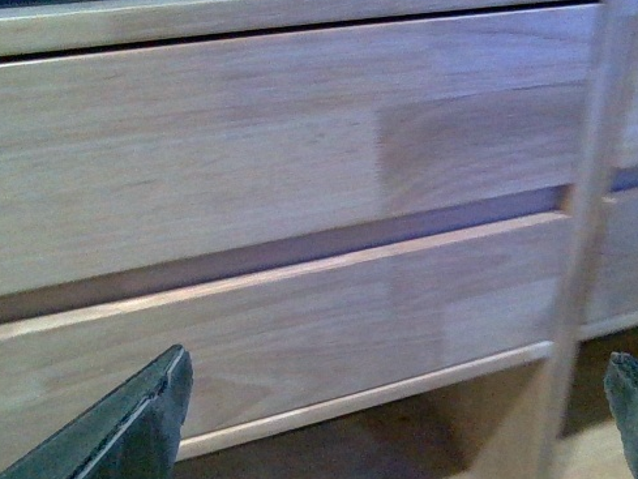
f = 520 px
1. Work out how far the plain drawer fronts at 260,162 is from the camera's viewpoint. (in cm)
It's 33.0 centimetres away.
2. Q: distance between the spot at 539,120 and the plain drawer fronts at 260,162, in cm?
About 19.9 centimetres.
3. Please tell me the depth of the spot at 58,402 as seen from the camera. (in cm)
Estimated at 37.2 centimetres.
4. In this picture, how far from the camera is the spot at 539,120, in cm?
Around 36.4 centimetres.
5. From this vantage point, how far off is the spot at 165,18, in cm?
It's roughly 28.3 centimetres from the lens.
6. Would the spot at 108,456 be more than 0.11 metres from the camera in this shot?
nope
